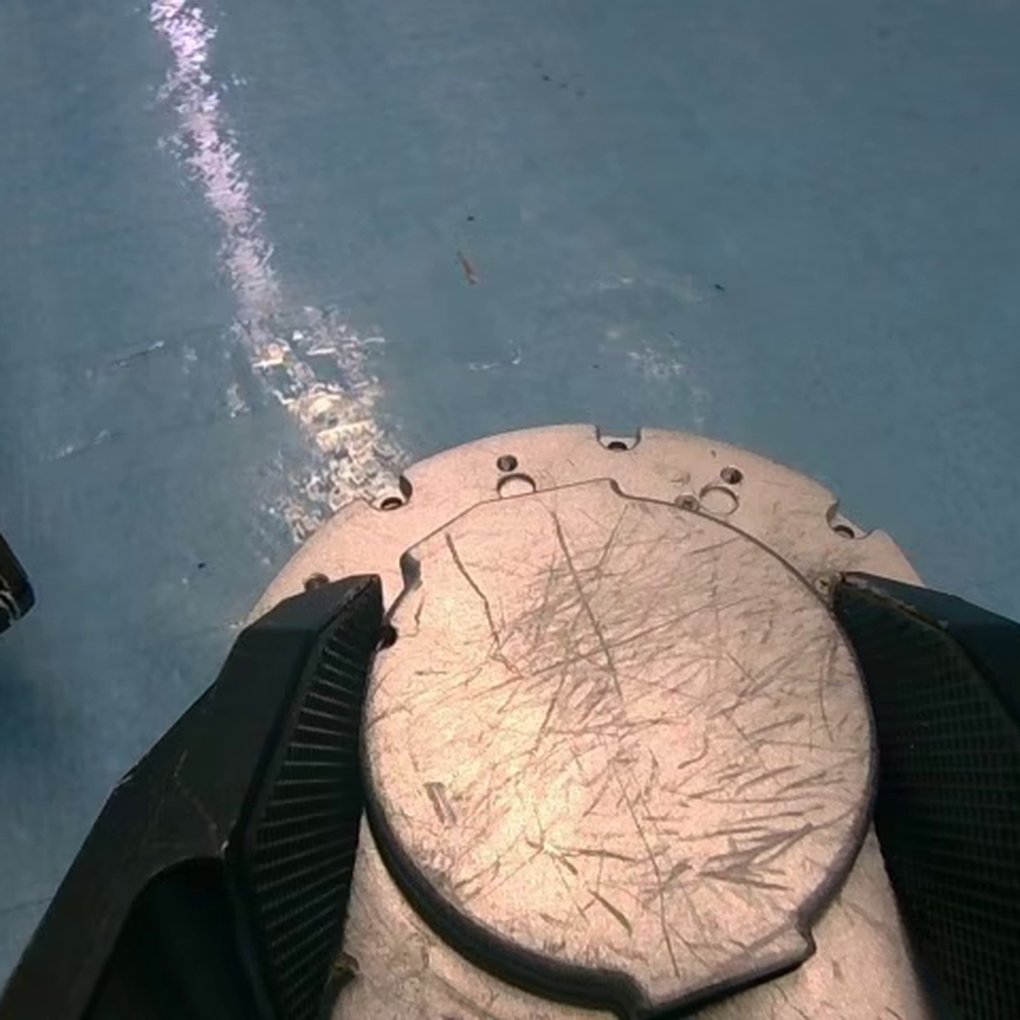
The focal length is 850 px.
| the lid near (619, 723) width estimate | 0.052 metres. |
